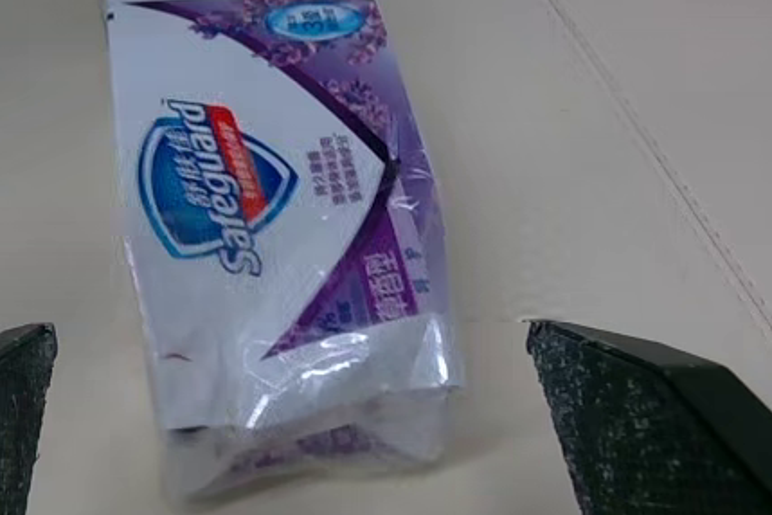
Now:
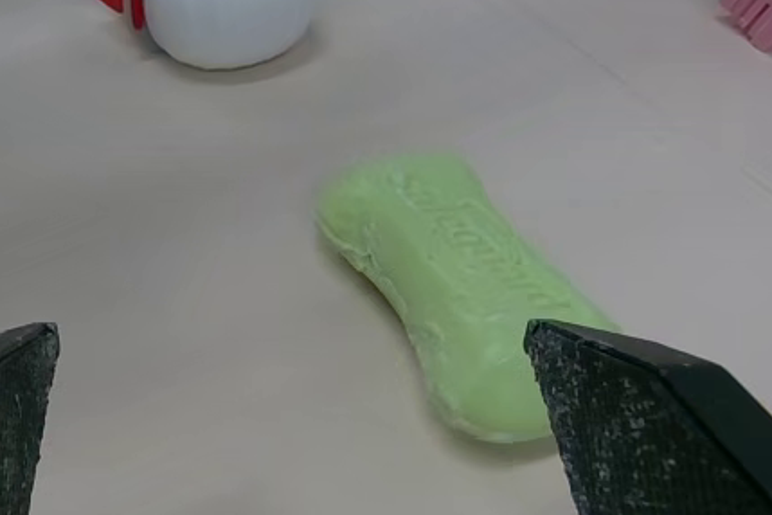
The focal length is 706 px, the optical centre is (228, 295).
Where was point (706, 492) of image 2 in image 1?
on the gripper
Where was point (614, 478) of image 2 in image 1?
on the gripper
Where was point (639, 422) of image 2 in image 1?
on the gripper
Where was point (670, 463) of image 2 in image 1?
on the gripper
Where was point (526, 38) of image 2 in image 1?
out of view
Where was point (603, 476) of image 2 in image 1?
on the gripper
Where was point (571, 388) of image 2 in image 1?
on the gripper
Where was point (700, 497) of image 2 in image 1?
on the gripper
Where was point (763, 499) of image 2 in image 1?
on the gripper
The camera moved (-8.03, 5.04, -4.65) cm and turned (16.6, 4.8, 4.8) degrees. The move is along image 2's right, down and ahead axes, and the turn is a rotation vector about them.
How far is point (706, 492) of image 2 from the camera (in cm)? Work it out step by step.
In image 1: it moves with the camera, so can't triangulate
Estimated depth ≈ 6.5 cm
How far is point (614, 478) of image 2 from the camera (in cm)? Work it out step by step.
In image 1: it moves with the camera, so can't triangulate
Estimated depth ≈ 8.0 cm
